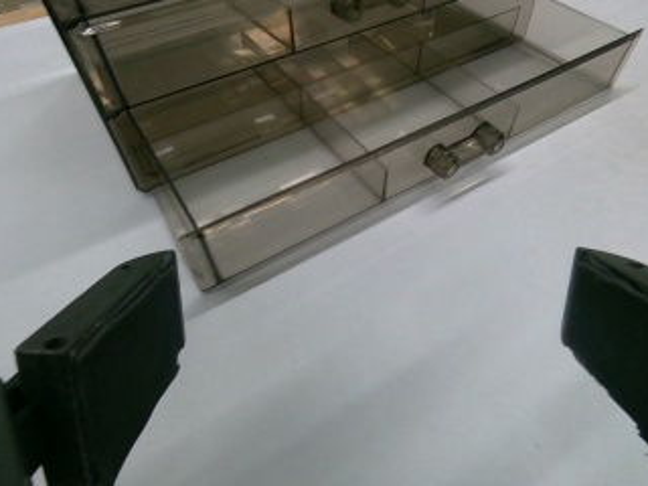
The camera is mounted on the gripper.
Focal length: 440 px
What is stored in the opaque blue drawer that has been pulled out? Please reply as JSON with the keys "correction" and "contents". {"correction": "The pulled-out drawer is translucent and smoky brown, not opaque blue.", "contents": "none visible"}
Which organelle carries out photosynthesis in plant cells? The chloroplast
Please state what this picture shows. The picture shows a robotic gripper's two black fingers in front of a tinted, see-through plastic drawer unit with an open drawer.
I need the depth offset of point column 77, row 94 relative to the small handle @ column 462, row 148, please. Use a full sentence. The distance from the camera to point column 77, row 94 minus the distance to the small handle @ column 462, row 148 comes out to 7.1 centimeters.
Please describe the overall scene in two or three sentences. A translucent, smoky-brown plastic drawer unit stands on a white surface, with its lowest drawer pulled open. The open drawer has internal dividers and no objects are visible inside it. Two black gripper fingers appear at the left and right edges of the view.
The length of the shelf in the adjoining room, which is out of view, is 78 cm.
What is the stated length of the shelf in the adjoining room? 78 cm
